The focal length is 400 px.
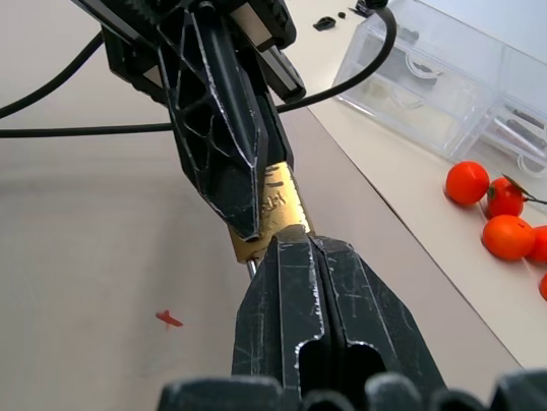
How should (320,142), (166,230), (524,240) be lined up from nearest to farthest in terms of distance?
(166,230), (524,240), (320,142)

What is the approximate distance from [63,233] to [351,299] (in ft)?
0.724

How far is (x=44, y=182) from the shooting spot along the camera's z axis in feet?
0.853

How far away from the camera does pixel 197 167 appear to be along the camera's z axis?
0.114 metres

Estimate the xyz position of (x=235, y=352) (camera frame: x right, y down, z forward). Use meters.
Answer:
(-0.006, 0.023, 0.063)

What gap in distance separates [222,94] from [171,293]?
152 millimetres

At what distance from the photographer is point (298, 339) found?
6.0cm

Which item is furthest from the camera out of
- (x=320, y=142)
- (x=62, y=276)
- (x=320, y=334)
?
(x=320, y=142)

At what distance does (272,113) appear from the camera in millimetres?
140

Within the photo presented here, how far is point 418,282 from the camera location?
30.0 centimetres

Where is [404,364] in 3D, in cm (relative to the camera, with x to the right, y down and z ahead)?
(2.0, 2.4, 5.9)

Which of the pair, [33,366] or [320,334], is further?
[33,366]

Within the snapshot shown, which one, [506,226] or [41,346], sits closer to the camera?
[41,346]

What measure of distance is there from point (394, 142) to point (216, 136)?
0.360 metres

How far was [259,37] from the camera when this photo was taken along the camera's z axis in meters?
0.147

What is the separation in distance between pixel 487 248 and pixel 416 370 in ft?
1.108

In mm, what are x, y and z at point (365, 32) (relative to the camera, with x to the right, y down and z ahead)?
(96, -181, 421)

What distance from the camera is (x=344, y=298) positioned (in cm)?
6.8

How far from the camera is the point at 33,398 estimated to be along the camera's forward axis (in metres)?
0.178

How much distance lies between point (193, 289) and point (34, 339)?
0.278 ft

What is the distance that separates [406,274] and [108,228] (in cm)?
21.4

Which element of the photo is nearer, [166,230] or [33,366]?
[33,366]

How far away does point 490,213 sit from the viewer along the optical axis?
377 mm
